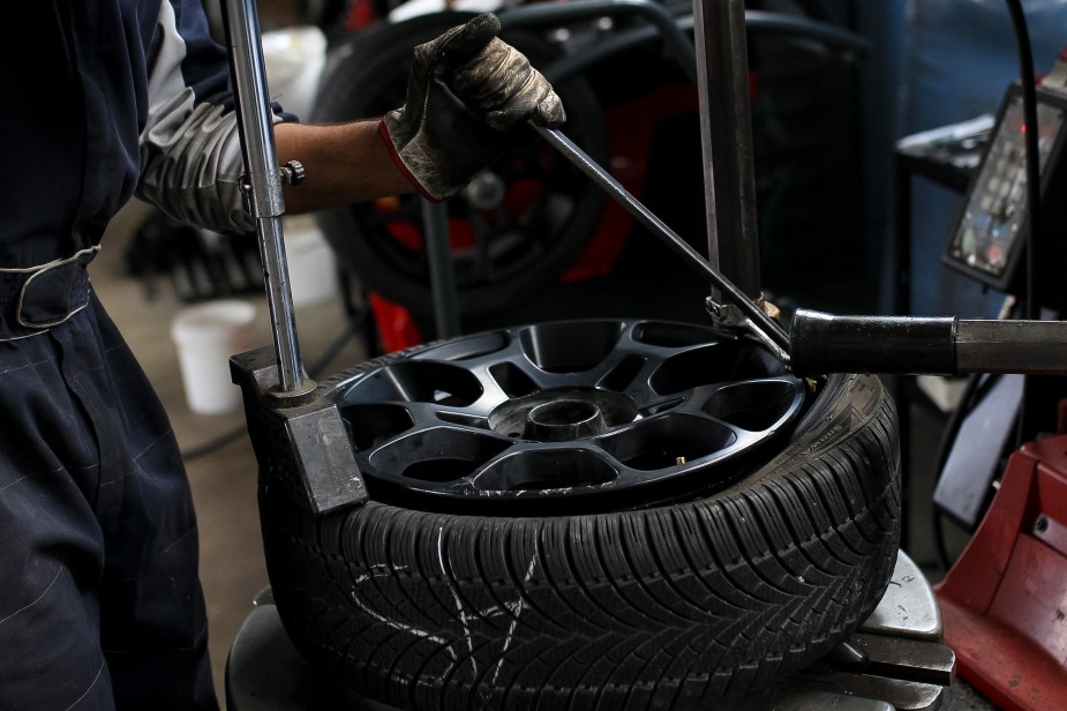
**Is the breadth of the black tire @ (489,229) smaller than 0.9 feet?
Options: Yes | No**
No

**Test: the white plastic bucket @ (212,351) width greater than 0.28 feet?
Options: Yes | No**
Yes

**I'm trying to figure out if the black tire @ (489,229) or the tire iron lever is closer to the camera. Which?
Options: the tire iron lever | the black tire**
the tire iron lever

**So how far away from us is the white plastic bucket @ (212,351) in this picture?
Options: 47 feet | 25 feet | 7 feet | 13 feet**
13 feet

**How far apart, point to point, are the dirty work glove @ (464,107) and the black tire @ (489,229)?
Options: 2 feet | 22 feet | 10 feet | 5 feet**
5 feet

**Work out how far the dirty work glove is from the camera's viewpoint.
Options: 12 feet | 6 feet**
6 feet

